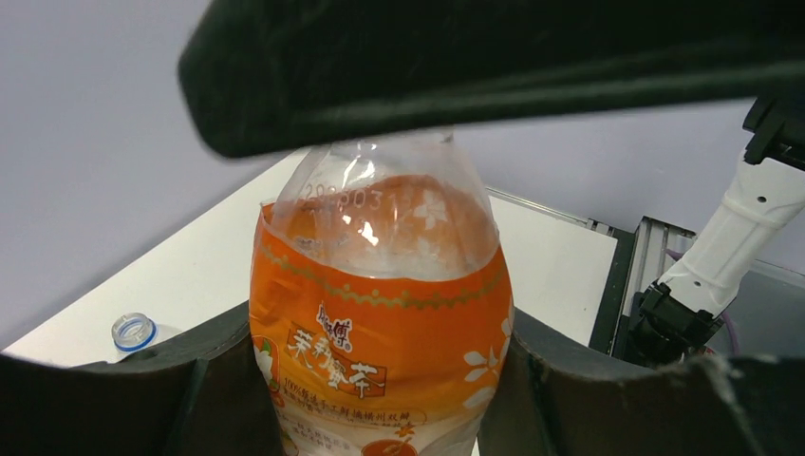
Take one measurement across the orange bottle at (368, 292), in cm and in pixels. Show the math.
Actual span: about 5.4 cm
Endpoints: (250, 292), (512, 292)
Span in pixels = 512 - 250 = 262 px
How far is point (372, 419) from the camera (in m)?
0.08
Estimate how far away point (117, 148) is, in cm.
60.5
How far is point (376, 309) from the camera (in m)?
0.07
